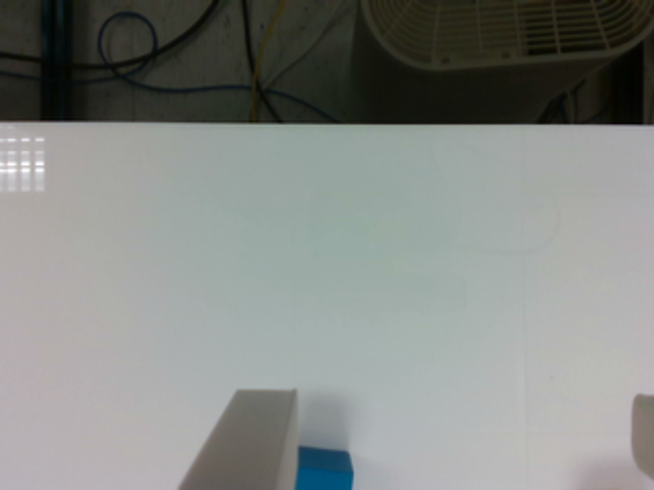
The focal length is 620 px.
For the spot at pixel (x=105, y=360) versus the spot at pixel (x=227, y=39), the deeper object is the spot at pixel (x=227, y=39).
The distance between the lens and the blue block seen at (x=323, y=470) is 29 centimetres.
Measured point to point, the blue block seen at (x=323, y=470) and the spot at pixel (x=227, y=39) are 112 centimetres apart.
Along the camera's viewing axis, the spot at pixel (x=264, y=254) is 32 centimetres out.
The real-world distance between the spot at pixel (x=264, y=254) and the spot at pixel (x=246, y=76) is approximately 102 centimetres.
